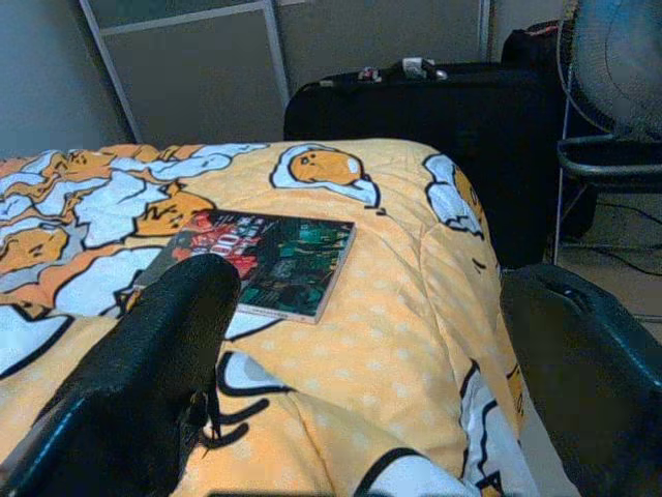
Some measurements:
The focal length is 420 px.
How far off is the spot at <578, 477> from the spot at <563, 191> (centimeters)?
111.4 cm
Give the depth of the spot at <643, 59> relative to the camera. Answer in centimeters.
79.7 cm
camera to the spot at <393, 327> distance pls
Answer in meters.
0.359 m
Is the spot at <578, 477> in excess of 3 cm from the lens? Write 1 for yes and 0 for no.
1
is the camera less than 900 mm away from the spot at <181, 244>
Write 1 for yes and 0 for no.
1
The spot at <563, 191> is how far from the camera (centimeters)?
103.8 cm
